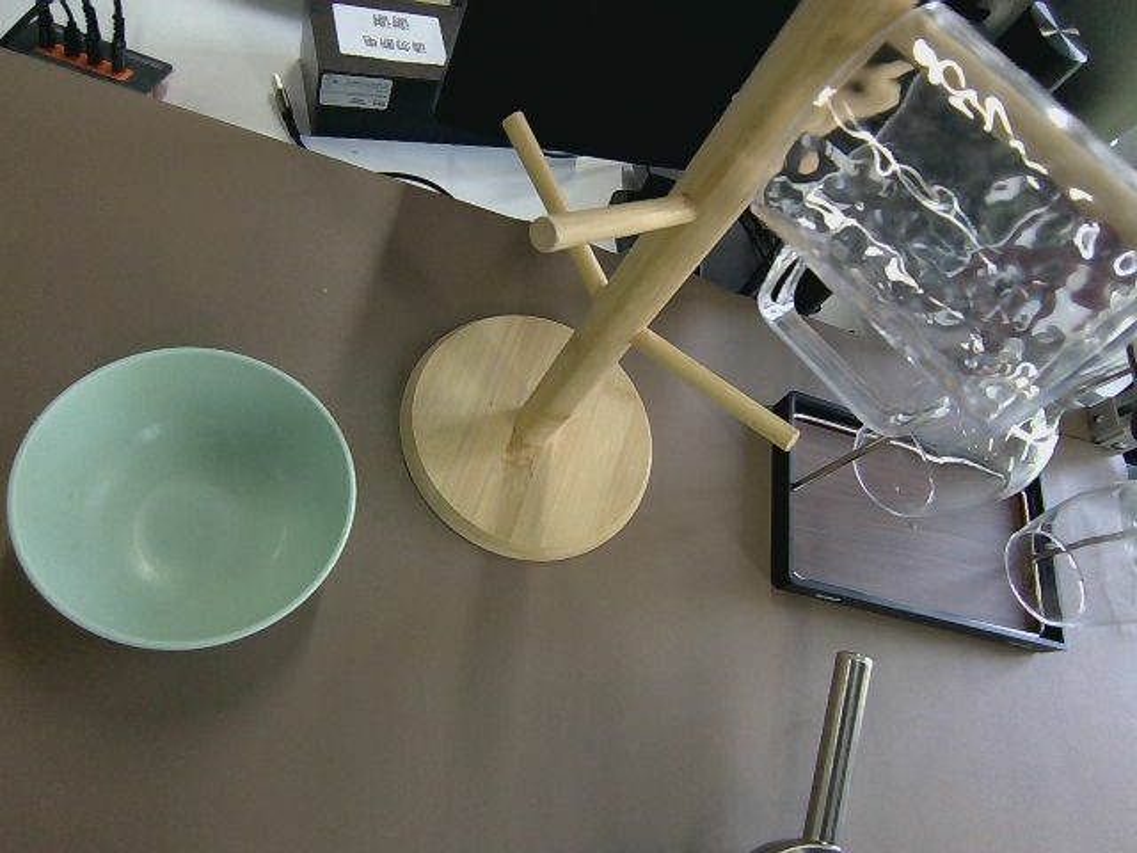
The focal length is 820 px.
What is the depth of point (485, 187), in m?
0.68
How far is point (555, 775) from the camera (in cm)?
40.8
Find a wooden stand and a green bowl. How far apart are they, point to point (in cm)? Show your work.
Wooden stand: at (526, 436), depth ≈ 45.4 cm
Green bowl: at (183, 480), depth ≈ 38.9 cm
Offset across the image ≈ 16.0 cm
Depth offset = 45.4 - 38.9 = 6.5 cm
Total distance = √(offset across the image² + depth offset²) = √(16.0² + 6.5²) = 17.3 cm
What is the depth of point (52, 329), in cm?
40.9
